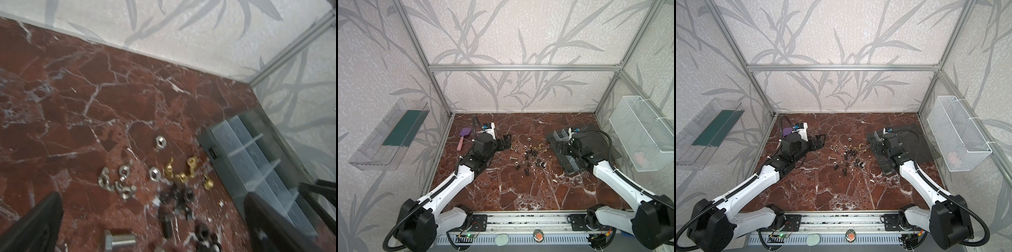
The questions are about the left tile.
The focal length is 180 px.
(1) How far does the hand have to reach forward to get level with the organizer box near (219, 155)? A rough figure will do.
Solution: About 252 millimetres along the axis.
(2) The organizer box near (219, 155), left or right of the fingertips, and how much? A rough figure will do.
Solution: Estimate: 150 millimetres right.
